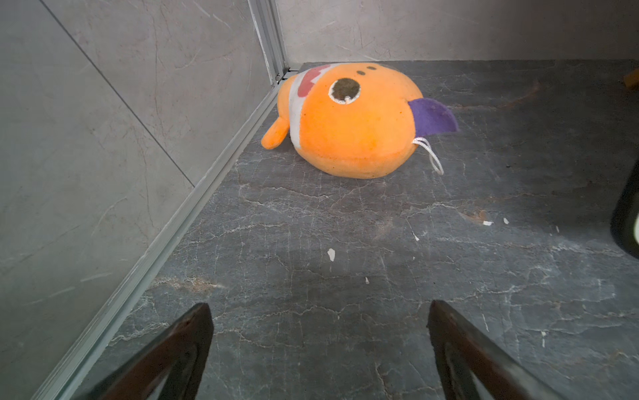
the orange plush toy left-right relation to gripper - right
